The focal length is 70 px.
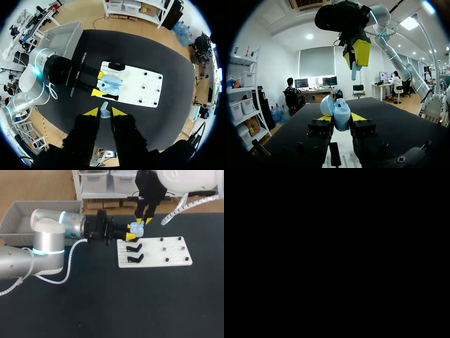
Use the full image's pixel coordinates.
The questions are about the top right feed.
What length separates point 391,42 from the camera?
7.042ft

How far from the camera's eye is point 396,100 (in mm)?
2309

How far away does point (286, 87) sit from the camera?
85.54 inches

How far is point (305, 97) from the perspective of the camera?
266.5 cm

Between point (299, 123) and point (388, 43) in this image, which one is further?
point (388, 43)

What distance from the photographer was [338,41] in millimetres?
2511

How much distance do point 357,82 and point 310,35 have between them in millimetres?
2469

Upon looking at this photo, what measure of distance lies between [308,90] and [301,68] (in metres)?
1.29

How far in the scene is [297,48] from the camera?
2409mm

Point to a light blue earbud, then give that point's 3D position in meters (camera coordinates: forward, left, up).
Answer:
(354, 71), at (0.116, -0.021, 0.022)

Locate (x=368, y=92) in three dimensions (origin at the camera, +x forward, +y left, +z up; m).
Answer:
(2.929, -1.129, -0.311)

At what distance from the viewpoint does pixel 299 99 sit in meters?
1.90

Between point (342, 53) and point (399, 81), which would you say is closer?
point (399, 81)

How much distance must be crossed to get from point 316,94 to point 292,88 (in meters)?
1.05

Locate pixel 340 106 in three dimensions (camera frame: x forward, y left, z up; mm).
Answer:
(108, 2, -32)

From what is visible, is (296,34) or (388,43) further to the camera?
(388,43)

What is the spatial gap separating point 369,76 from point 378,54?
1149 mm

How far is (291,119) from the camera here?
0.32 metres

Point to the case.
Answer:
(340, 113)
